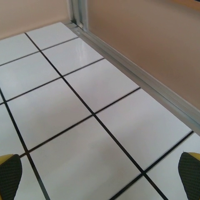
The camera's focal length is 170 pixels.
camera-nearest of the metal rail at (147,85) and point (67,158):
point (67,158)
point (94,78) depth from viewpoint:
291 mm
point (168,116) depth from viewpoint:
239 mm
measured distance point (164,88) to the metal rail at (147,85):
28 mm
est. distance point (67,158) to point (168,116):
151 mm
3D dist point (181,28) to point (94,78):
156 mm
